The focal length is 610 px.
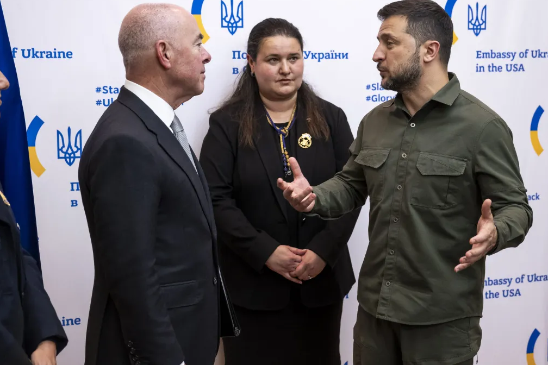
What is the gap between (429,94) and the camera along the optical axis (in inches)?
77.2

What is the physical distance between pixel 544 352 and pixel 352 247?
1273 mm

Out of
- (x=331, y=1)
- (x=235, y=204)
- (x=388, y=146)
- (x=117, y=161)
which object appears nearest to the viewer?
(x=117, y=161)

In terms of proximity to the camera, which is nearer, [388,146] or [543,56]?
[388,146]

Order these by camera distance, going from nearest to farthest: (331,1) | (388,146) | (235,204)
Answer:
(388,146) < (235,204) < (331,1)

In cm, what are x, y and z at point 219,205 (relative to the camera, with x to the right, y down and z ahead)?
(-21, 9, 239)

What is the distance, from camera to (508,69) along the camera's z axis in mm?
3137

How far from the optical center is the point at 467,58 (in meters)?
3.08

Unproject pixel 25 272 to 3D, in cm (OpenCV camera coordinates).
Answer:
(-66, 24, 160)

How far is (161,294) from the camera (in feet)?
4.95

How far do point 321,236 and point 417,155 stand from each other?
62 cm

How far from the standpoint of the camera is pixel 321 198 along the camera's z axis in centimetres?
205

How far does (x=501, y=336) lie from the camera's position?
3227mm

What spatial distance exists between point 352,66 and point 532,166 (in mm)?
1121

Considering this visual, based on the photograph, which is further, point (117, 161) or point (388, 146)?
point (388, 146)

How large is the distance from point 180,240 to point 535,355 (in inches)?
98.7

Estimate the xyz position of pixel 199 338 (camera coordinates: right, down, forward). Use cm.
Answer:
(-20, 42, 163)

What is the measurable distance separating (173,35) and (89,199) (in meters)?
0.50

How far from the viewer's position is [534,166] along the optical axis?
3.21 m

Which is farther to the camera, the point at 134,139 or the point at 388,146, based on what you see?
the point at 388,146

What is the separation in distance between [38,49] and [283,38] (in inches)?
40.2

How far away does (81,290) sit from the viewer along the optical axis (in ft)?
8.74

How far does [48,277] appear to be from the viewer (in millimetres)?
2618
